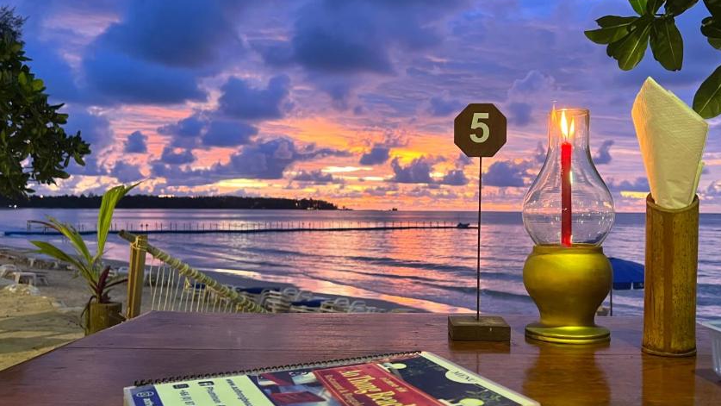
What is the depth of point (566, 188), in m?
1.154
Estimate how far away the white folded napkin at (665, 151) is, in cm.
100.8
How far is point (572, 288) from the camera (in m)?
1.086
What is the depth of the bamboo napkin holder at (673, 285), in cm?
99.8
